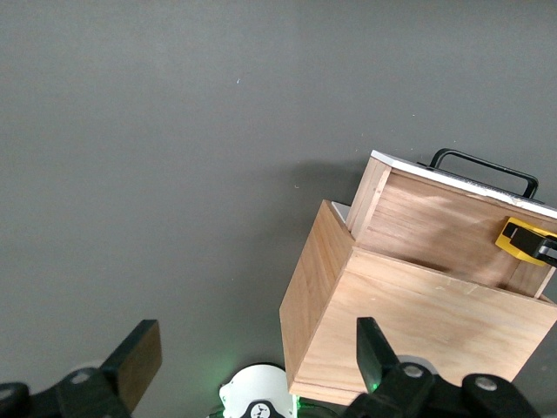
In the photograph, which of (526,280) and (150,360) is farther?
(526,280)

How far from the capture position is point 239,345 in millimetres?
737

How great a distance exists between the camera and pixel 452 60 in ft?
1.83

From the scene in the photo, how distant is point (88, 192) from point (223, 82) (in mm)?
308

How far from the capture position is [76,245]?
2.067 ft

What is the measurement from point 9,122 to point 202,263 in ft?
1.30

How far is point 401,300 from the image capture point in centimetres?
46.3

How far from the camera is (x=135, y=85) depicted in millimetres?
540

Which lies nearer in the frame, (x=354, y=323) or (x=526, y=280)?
(x=354, y=323)

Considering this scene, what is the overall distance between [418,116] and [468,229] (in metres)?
0.21

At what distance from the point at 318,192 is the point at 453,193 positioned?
0.740 ft

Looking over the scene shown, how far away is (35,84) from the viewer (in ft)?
1.74

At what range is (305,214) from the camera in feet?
2.09

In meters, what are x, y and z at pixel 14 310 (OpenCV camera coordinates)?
(-0.535, 0.196, 0.670)

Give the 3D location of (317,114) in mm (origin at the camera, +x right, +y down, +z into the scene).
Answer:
(61, -167, 574)

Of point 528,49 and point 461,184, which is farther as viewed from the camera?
point 528,49

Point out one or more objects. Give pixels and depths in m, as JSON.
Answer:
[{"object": "block", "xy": [503, 243], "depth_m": 0.510}]

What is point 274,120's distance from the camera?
1.881 ft
